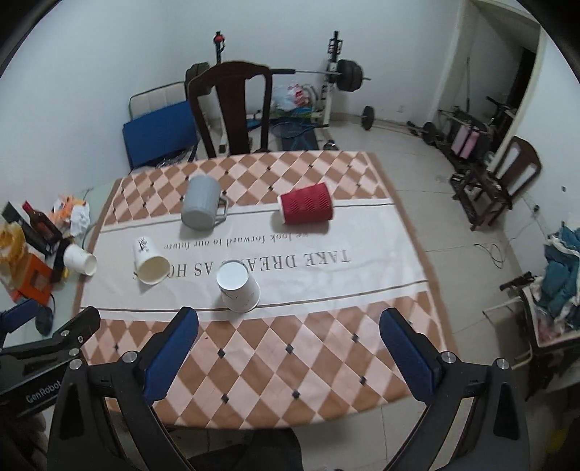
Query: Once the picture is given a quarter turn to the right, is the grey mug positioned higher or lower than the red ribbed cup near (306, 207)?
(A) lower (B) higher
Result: (B) higher
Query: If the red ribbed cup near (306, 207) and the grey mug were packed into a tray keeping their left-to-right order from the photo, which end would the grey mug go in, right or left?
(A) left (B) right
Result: (A) left
